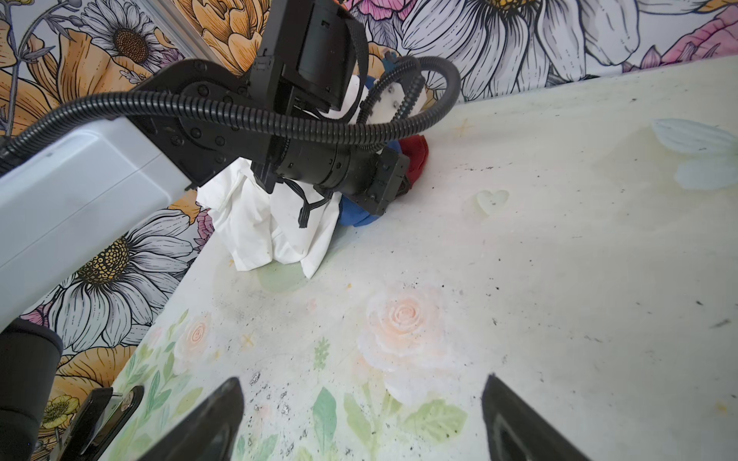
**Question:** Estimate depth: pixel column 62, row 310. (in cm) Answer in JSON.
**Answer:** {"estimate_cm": 48.3}

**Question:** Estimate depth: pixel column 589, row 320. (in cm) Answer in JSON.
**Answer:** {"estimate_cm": 20.6}

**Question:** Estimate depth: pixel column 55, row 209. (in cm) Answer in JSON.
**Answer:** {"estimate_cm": 14.5}

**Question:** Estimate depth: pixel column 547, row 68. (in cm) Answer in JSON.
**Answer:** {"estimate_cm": 34.4}

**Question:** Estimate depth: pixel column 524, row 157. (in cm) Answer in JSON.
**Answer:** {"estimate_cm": 30.4}

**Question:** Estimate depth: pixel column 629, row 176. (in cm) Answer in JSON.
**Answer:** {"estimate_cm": 24.1}

